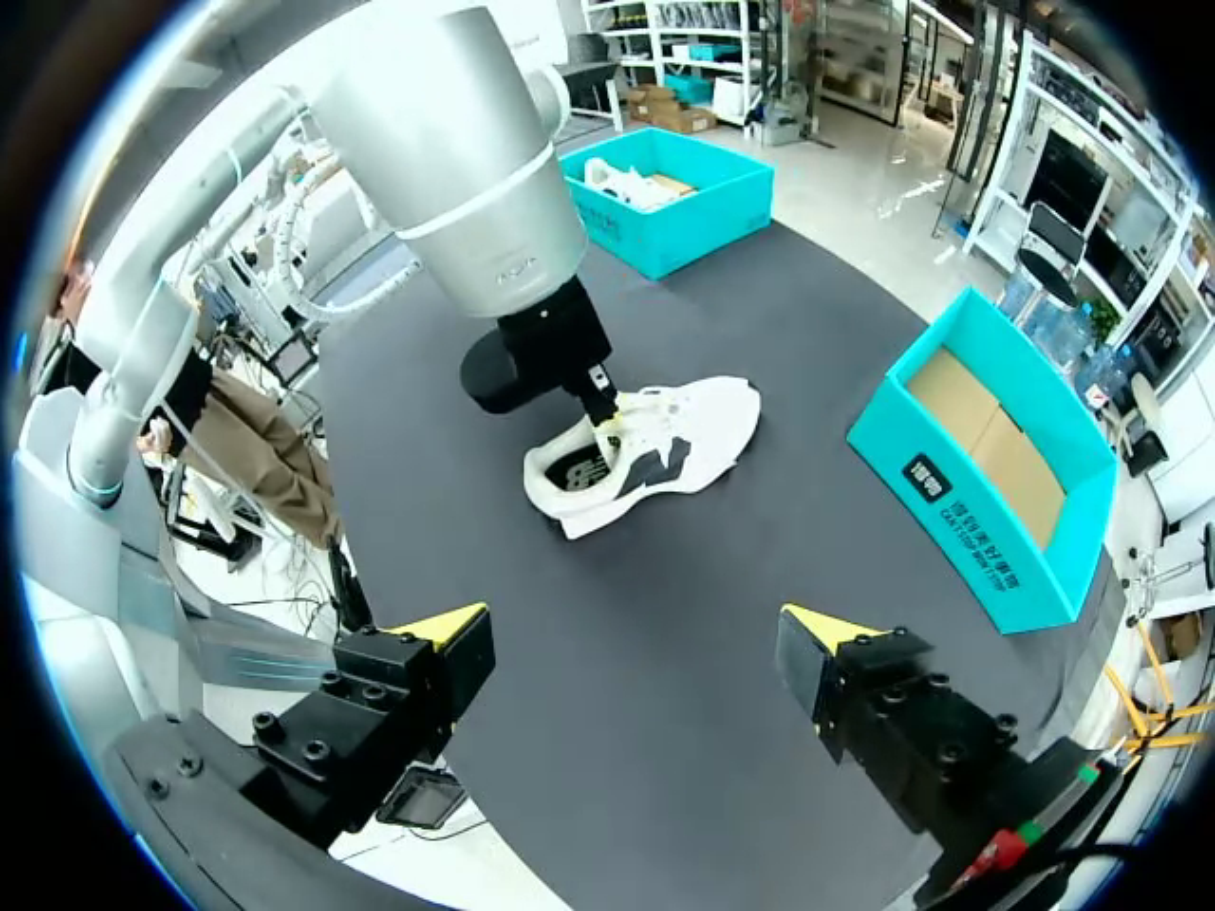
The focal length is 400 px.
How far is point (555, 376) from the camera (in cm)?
28.2
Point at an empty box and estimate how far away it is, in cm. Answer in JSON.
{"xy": [978, 498], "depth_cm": 29.8}
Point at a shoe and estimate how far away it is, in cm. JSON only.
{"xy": [665, 443], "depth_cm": 41.9}
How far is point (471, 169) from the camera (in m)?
0.130
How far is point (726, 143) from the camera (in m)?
2.391
